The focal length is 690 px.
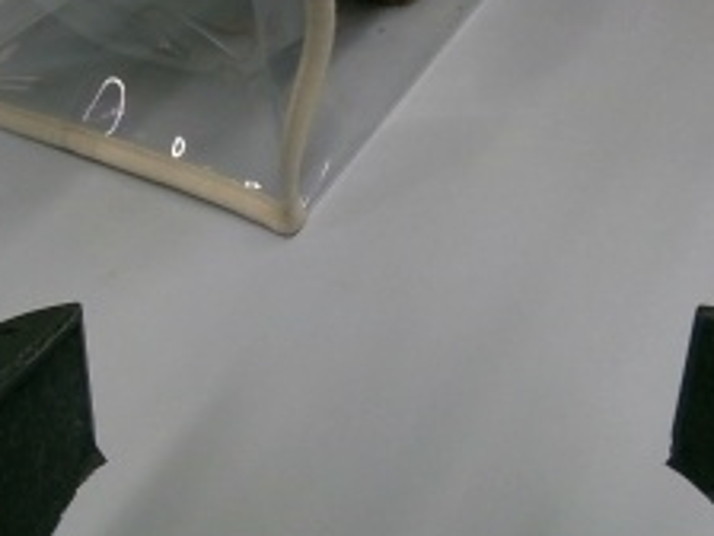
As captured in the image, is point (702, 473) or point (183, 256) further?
point (183, 256)

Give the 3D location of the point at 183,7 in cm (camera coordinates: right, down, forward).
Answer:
(-8.9, -13.2, 35.1)

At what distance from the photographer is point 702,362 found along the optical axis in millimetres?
88

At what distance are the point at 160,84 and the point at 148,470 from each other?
0.611 ft

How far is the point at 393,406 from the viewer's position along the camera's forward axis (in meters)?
0.207

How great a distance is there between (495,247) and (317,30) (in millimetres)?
95

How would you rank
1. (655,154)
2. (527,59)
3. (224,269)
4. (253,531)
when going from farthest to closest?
1. (527,59)
2. (655,154)
3. (224,269)
4. (253,531)

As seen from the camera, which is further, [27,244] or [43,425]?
[27,244]

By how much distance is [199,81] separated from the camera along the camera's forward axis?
31.3 cm

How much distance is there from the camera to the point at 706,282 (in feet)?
0.760

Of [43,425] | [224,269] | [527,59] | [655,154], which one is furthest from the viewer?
[527,59]

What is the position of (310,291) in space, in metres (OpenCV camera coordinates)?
(-0.016, 0.008, 0.236)

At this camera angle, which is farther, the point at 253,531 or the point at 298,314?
the point at 298,314

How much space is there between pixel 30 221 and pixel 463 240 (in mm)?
165

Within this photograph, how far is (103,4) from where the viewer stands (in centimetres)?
35.8

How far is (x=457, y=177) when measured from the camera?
0.267 metres

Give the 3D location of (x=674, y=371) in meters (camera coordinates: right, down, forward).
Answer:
(0.095, 0.031, 0.211)

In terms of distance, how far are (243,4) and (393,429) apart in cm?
24.3

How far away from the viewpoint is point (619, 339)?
0.219 metres

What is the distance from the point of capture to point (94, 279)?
0.243 m

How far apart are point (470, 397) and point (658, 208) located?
0.343 ft

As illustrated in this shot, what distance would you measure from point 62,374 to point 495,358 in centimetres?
15.4

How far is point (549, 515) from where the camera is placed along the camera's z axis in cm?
18.5
